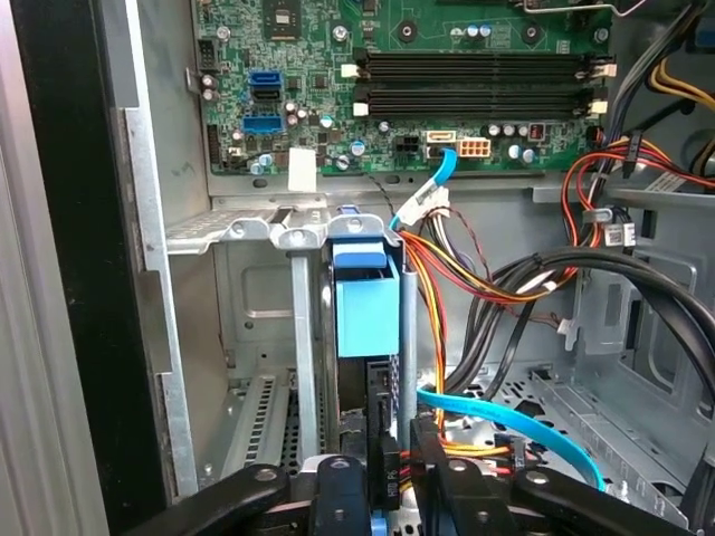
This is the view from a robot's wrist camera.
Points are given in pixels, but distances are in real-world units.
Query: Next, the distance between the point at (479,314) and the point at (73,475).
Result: 32.1 cm
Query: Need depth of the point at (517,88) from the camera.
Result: 26.8 cm
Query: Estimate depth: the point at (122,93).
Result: 11.7 cm
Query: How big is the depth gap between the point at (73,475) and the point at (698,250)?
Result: 11.5 cm
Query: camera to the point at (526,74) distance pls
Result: 26.7 cm
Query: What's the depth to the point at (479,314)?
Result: 26.7 cm
